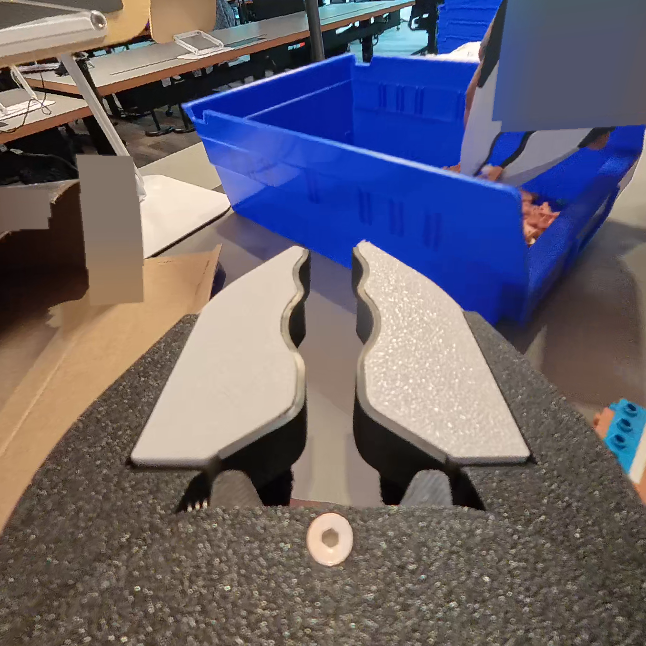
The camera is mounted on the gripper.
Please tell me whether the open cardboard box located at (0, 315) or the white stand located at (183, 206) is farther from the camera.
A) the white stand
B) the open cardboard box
A)
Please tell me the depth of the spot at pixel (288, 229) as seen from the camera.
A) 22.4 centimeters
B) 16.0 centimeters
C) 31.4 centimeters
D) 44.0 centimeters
C)
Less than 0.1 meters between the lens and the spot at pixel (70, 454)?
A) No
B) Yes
B)
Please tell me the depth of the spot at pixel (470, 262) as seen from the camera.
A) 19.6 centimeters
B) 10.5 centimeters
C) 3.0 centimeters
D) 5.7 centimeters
A)
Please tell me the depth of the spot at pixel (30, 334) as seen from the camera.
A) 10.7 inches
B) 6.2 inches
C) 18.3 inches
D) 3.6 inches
A)
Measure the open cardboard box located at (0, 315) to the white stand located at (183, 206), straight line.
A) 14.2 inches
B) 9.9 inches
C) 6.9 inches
C)
